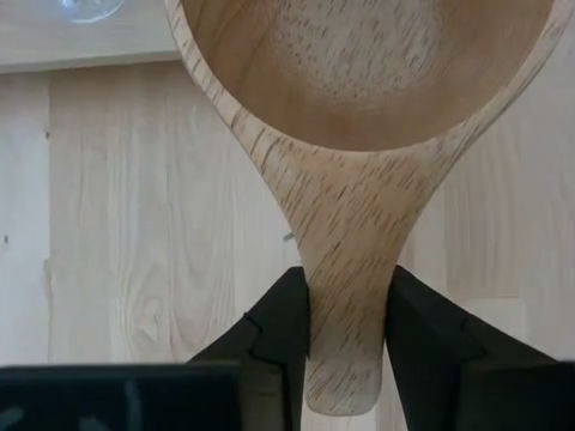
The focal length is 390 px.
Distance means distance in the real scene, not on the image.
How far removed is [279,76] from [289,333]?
0.279 feet

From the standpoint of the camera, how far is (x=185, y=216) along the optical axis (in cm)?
28.4

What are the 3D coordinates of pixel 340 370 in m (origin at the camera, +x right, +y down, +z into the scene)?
(0.016, 0.045, 0.111)

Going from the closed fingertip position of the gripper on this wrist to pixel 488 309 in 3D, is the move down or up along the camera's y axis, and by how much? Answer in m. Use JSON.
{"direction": "down", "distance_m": 0.041}

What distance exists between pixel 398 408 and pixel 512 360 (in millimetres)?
227

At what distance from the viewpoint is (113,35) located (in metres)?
0.25

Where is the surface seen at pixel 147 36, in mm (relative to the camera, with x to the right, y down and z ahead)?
(-85, -110, 244)

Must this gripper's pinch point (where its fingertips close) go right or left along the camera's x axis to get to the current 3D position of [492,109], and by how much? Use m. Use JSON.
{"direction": "right", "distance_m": 0.033}

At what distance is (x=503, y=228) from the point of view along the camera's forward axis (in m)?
0.24

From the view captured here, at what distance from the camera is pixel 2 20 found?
0.861ft

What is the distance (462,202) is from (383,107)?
0.15 m

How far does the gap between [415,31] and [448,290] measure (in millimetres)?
180

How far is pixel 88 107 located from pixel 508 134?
30.0 centimetres

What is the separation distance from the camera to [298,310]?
0.255 feet

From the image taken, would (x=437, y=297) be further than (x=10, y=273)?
No

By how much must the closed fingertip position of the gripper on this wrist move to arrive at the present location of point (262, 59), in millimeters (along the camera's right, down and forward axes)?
(-24, -68, 12)

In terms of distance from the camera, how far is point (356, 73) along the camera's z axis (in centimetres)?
12.5

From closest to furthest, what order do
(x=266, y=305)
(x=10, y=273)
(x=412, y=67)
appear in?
(x=266, y=305), (x=412, y=67), (x=10, y=273)

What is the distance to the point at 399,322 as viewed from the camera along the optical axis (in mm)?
84

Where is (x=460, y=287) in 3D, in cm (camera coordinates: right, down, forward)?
(11.4, 4.8, 24.7)

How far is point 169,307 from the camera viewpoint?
0.933 feet

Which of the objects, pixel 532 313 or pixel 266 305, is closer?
pixel 266 305

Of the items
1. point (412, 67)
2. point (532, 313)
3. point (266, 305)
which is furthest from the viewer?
point (532, 313)

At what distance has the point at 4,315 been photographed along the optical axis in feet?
1.01

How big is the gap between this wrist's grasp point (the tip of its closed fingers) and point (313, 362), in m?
0.02
